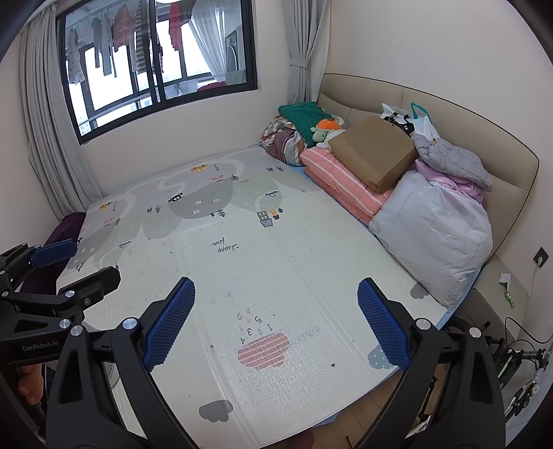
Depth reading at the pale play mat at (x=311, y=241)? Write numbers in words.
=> thirty-four inches
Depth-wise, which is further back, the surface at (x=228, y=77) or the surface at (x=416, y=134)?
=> the surface at (x=228, y=77)
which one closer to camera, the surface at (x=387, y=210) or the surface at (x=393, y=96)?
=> the surface at (x=387, y=210)
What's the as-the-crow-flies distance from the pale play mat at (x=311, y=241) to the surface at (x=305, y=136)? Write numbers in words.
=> thirty inches
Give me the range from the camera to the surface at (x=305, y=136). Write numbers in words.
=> fifty inches
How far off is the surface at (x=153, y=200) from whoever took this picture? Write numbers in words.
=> forty-six inches
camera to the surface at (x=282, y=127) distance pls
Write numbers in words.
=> fifty-five inches
